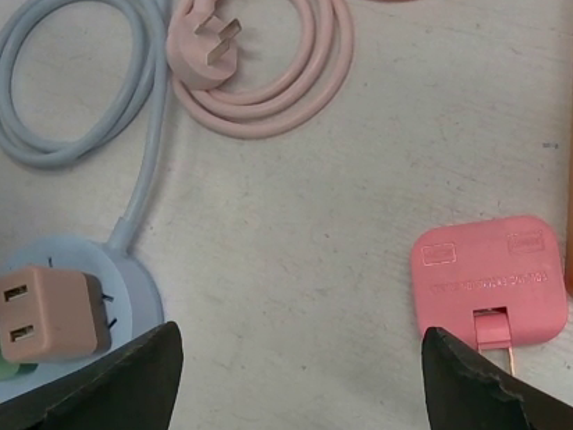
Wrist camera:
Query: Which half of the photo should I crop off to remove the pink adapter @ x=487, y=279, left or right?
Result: right
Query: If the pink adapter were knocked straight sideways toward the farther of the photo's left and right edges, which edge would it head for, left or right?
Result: left
